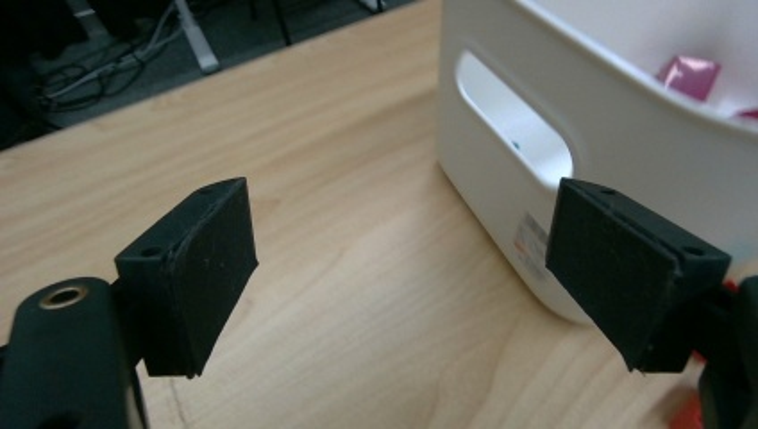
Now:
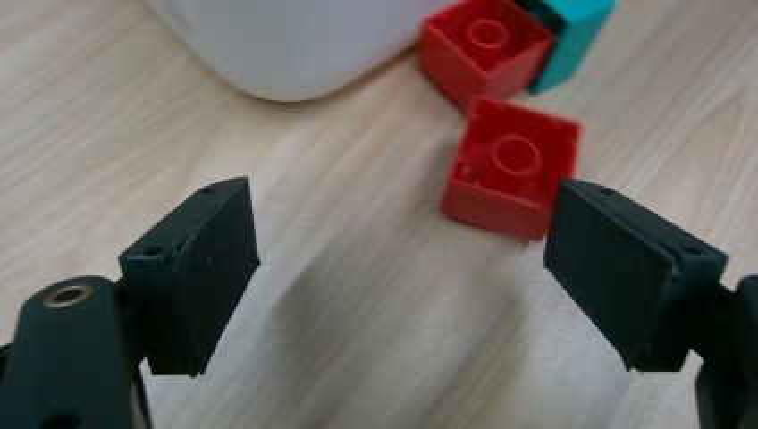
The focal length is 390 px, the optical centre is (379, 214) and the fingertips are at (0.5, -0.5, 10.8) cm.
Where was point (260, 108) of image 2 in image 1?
[544, 313]
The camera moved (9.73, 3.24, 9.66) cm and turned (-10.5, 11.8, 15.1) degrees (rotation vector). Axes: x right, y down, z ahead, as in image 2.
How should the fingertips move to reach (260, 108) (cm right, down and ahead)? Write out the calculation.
Same point in image 1: (544, 313)
Lens distortion: small
Corrected for the turn = (544, 313) rotated by (10.5, -11.8, -15.1) degrees = (463, 204)
Disparity in x = 463 − 260 = 203 px
Pixels from centre = 463 − 379 = 84 px
Depth = (focal length × move right − pixels from centre × move ahead) / disparity = (390 × 9.73 − 84 × 9.66) / 203 = (3794.7 − 811.44) / 203 = 2983.26 / 203 = 14.7 cm
Right of the camera = (x − centre x) × depth / focal length = (260 − 379) × 14.7 / 390 = -4.5 cm
Down from the camera = (y − centre y) × depth / focal length = (108 − 214) × 14.7 / 390 = -4.0 cm
From the fingertips = (right, down, depth) − fingertips = (-4.5, -4.0, 14.7) − (0.5, -0.5, 10.8) = (-5.0, -3.5, 3.9) cm
Between the fingers? no
